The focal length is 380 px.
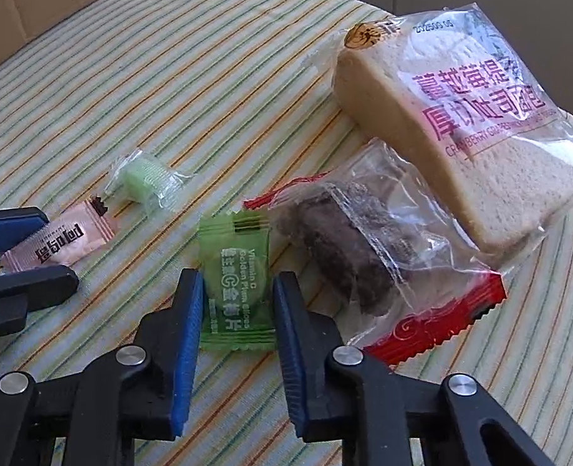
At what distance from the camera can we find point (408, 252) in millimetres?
106

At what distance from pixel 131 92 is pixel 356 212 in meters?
0.125

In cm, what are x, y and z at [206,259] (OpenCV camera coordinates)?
(-2.7, 0.9, 12.8)

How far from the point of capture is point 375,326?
11.2cm

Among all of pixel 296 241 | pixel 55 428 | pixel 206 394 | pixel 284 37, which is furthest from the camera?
pixel 284 37

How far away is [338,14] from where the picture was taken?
0.690 feet

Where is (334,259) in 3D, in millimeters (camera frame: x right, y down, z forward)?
(15, 8, 119)

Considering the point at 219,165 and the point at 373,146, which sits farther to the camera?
the point at 219,165

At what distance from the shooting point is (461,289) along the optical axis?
0.344 feet

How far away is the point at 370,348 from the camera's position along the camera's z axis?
0.111 metres

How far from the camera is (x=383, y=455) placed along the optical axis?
0.058 m

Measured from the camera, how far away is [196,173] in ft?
0.489

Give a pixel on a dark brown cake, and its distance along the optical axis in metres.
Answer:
[361, 254], 0.110 metres

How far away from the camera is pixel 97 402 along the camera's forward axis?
0.063 metres

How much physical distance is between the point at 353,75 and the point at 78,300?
0.454 feet

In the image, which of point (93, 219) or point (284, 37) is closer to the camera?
point (93, 219)

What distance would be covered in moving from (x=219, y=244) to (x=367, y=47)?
0.318 feet

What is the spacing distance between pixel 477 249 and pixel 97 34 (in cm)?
22.3
